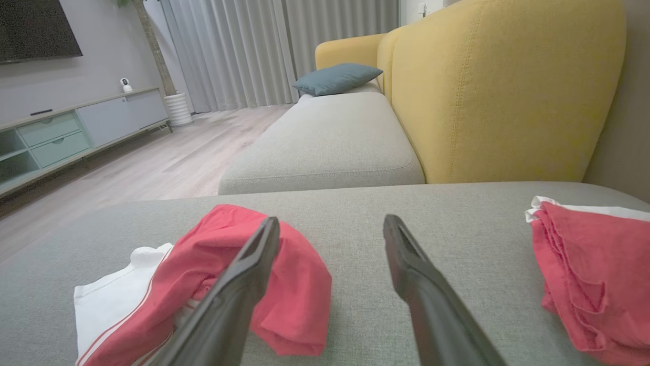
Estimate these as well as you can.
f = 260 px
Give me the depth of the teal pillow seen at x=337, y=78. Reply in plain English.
I'd say 167 centimetres.
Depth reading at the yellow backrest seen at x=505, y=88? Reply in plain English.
It's about 46 centimetres away.
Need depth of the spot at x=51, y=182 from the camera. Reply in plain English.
199 centimetres from the camera.
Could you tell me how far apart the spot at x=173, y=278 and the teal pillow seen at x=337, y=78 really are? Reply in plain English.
163 centimetres or so.
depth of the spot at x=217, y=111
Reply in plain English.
The depth is 399 centimetres.
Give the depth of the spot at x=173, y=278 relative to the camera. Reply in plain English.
Its depth is about 23 centimetres.
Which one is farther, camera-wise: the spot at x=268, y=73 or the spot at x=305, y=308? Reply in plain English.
The spot at x=268, y=73 is the farther one.
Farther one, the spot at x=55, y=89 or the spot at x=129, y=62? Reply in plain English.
The spot at x=129, y=62 is further.
